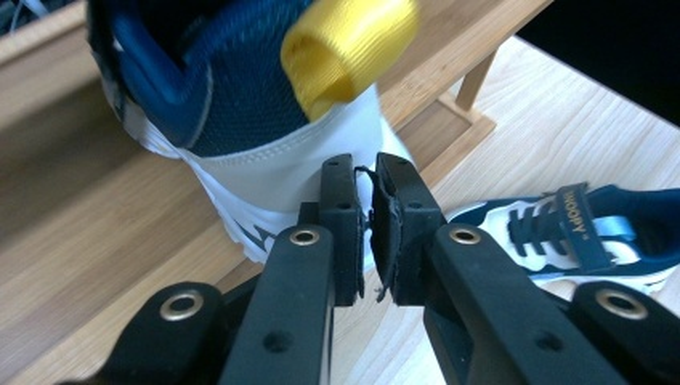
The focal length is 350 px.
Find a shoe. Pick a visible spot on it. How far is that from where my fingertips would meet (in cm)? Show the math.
Where the fingertips would meet: pixel (371, 198), depth: about 11.2 cm
Shoe: pixel (578, 233), depth: about 26.3 cm
Forward = object depth - fingertip depth = 26.3 - 11.2 = 15.1 cm
Right of the fingertips: about 17.1 cm
Down from the fingertips: about 2.9 cm
Distance = sqrt(forward^2 + right^2 + down^2) = sqrt(15.1^2 + 17.1^2 + 2.9^2) = 23.0 cm
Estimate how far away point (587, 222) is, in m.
0.26
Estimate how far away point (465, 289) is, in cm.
6.4
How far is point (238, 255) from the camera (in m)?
0.16
